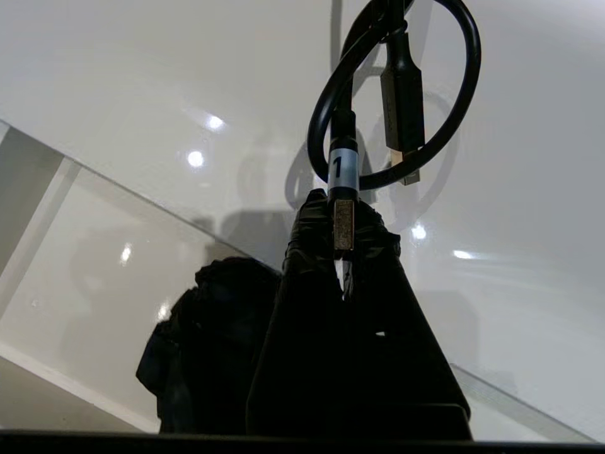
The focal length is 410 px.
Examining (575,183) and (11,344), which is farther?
(11,344)

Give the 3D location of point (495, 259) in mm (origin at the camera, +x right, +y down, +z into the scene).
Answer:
(86, 14, 180)

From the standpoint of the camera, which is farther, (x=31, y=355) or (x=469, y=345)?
(x=31, y=355)

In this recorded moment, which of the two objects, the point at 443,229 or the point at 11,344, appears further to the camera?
the point at 11,344

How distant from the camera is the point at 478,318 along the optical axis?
7.04 inches

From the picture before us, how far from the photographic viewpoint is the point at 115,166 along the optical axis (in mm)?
175

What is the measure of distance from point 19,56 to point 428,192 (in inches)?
7.47

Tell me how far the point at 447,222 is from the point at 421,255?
0.060 ft

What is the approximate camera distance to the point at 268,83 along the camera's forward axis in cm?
17.9

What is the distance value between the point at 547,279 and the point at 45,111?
9.22 inches

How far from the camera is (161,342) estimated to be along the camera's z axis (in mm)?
247

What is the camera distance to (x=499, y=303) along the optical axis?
7.07 inches

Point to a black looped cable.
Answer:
(462, 94)

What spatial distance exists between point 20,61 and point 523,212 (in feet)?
0.762

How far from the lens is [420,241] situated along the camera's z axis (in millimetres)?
179

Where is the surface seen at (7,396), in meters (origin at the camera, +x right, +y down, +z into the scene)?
(-0.199, 0.114, 0.267)

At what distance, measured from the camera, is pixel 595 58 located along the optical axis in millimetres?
188

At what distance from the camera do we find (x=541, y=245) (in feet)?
0.596
